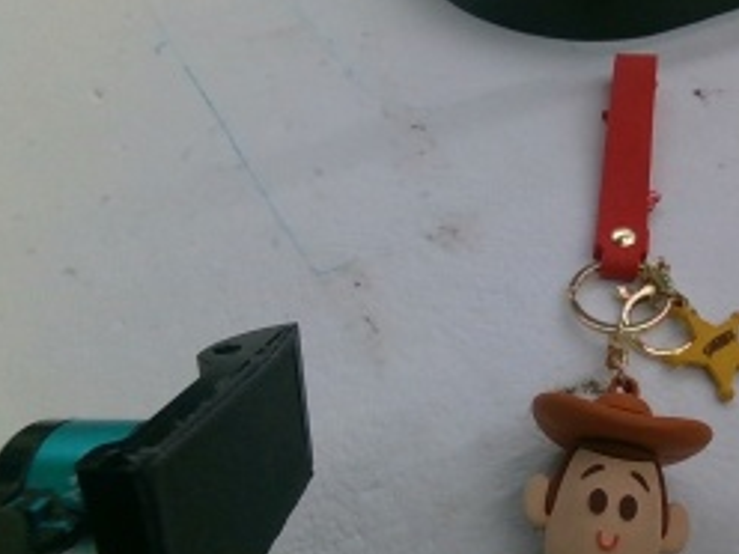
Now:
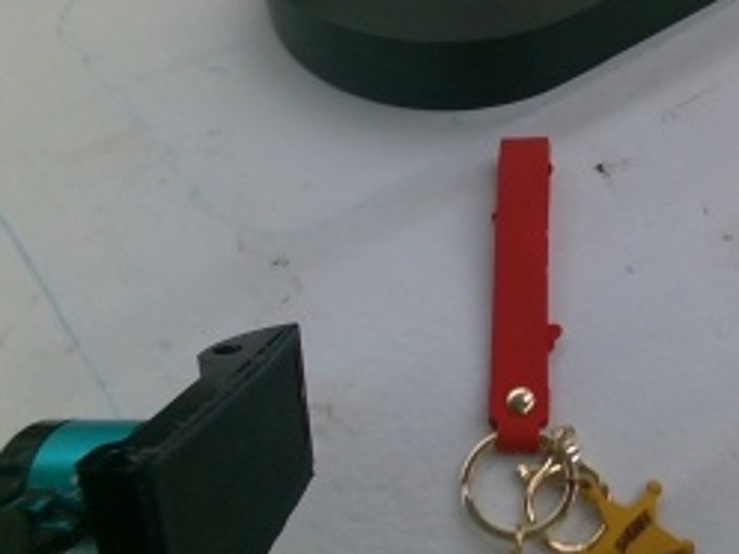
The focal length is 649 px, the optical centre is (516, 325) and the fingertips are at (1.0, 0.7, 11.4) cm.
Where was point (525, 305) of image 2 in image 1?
[631, 172]
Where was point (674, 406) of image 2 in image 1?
out of view
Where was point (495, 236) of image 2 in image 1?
[605, 128]
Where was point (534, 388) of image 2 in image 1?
[636, 230]
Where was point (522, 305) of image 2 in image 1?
[629, 172]
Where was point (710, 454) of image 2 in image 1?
out of view
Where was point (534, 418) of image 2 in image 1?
[635, 252]
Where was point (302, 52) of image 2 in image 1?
out of view
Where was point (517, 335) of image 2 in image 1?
[622, 194]
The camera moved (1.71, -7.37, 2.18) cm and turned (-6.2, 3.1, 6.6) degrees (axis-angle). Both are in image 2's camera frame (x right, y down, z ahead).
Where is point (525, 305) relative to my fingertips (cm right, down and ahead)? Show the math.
Same point in image 1: (631, 172)
Lens distortion: small
With the camera's turn undone = (631, 172) rotated by (6.2, -3.1, -6.6) degrees = (575, 87)
Disparity in y = 87 − 305 = -218 px
Pixels from centre = 87 − 325 = -238 px
Depth = (focal length × move down − pixels from centre × move ahead) ÷ disparity = (649 × (-7.37) − (-238) × 2.18) ÷ (-218) = (-4783.13 − (-518.84)) ÷ (-218) = -4264.29 ÷ (-218) = 19.6 cm
Right of the camera = (x − centre x) × depth ÷ focal length = (525 − 516) × 19.6 ÷ 649 = 0.3 cm
Down from the camera = (y − centre y) × depth ÷ focal length = (305 − 325) × 19.6 ÷ 649 = -0.6 cm
Offset = (right, down, depth) − fingertips = (0.3, -0.6, 19.6) − (1.0, 0.7, 11.4) = (-0.7, -1.3, 8.2) cm
Is that point where the fingertips would close? no
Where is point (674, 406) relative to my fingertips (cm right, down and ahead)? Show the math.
Same point in image 1: out of view, so can't triangulate
Depth by eye ≈ 18.8 cm
Right of the camera = (x − centre x) × depth ÷ focal length = (674 − 516) × 18.8 ÷ 649 = 4.6 cm
Down from the camera = (y − centre y) × depth ÷ focal length = (406 − 325) × 18.8 ÷ 649 = 2.3 cm
Offset = (right, down, depth) − fingertips = (4.6, 2.3, 18.8) − (1.0, 0.7, 11.4) = (3.6, 1.6, 7.4) cm
Is that point where the fingertips would close? no
